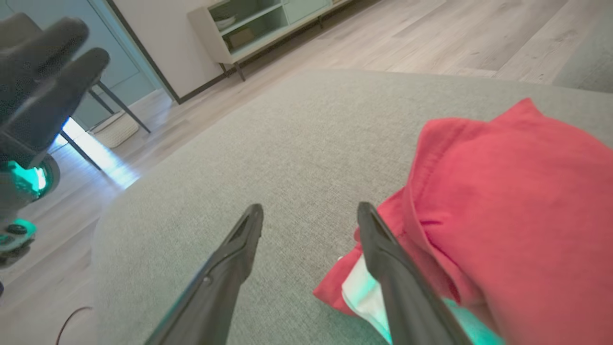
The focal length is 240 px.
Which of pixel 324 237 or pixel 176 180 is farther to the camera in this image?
pixel 176 180

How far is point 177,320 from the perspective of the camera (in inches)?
2.22

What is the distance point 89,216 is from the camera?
1.18m

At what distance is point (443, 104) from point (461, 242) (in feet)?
0.62

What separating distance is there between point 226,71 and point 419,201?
88.43 inches

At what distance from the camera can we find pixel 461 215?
98 millimetres

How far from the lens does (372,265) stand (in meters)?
0.09

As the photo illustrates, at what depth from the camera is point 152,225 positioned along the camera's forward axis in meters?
0.26

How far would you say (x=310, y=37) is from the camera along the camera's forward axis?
6.614ft

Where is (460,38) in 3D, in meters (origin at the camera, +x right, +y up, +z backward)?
(0.772, 0.768, -1.148)

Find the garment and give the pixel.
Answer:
(516, 201)

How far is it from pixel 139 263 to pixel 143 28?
2.05m

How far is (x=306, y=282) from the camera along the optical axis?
14.6 cm

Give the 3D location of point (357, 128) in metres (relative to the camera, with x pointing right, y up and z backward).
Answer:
(0.051, 0.064, -0.239)

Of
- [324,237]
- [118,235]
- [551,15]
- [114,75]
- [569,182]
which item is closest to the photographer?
[569,182]

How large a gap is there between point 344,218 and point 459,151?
81 millimetres

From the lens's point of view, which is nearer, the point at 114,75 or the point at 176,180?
the point at 176,180

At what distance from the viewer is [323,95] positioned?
336mm
